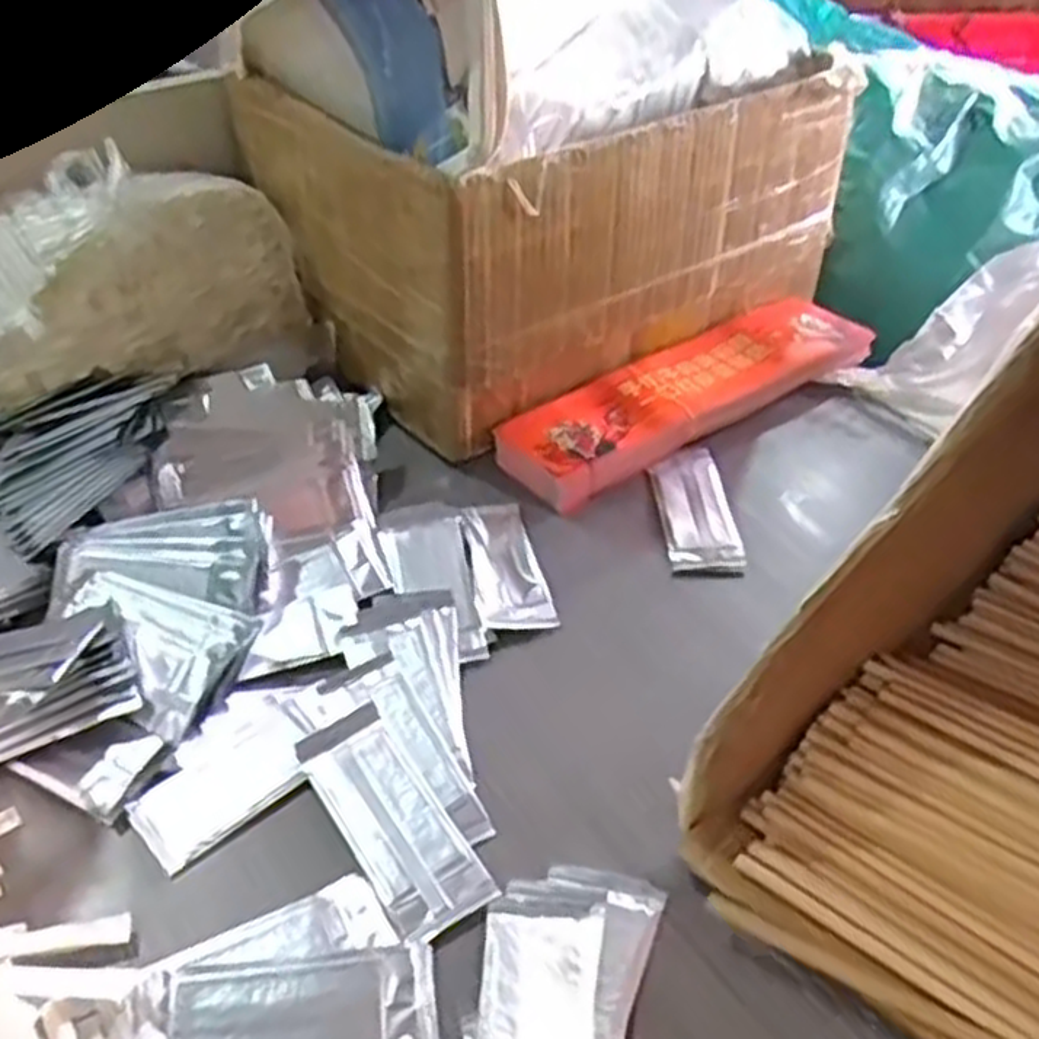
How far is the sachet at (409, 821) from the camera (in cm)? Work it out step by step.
Opposite edges: (329, 726), (456, 923)
Actual span ≈ 11.9 cm
Apparent span = sqrt((456 - 329)^2 + (923 - 726)^2) = 234 px
Focal length ≈ 1020 px
Depth = focal length * actual span / apparent span = 1020 * 11.9 / 234 = 51.9 cm
